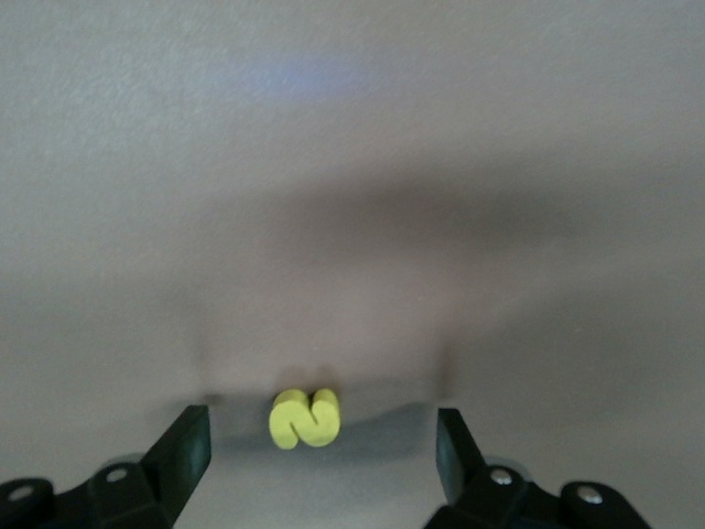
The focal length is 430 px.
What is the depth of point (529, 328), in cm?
14.9
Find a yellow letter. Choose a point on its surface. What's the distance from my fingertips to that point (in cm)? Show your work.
Where the fingertips would meet: pixel (327, 421), depth ≈ 16.4 cm
Yellow letter: pixel (292, 421), depth ≈ 14.9 cm
Forward = object depth - fingertip depth = 14.9 - 16.4 = -1.5 cm
Right of the fingertips ≈ -1.1 cm
Down from the fingertips ≈ -0.5 cm
Straight-line distance = √(forward² + right² + down²) = √((-1.5)² + (-1.1)² + (-0.5)²) = 1.9 cm
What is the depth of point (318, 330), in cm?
14.8
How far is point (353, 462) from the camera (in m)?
0.163
